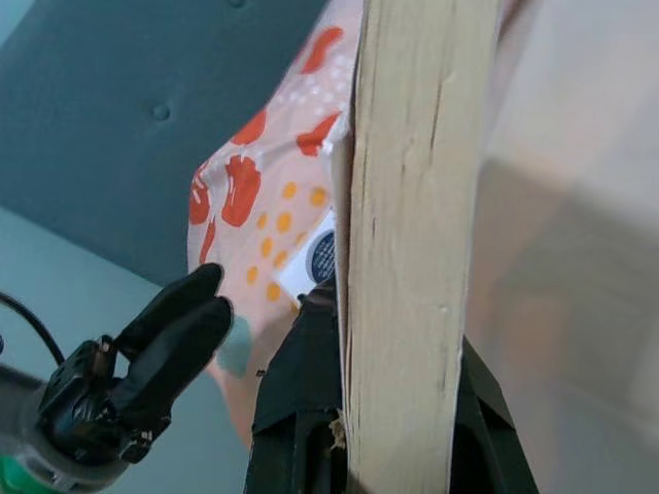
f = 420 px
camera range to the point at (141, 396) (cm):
19.8
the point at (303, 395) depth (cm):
6.7
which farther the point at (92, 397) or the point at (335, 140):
point at (92, 397)
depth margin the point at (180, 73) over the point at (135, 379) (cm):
45.6
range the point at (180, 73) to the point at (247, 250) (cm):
44.6
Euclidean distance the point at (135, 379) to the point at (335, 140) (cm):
18.6
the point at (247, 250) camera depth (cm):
34.6
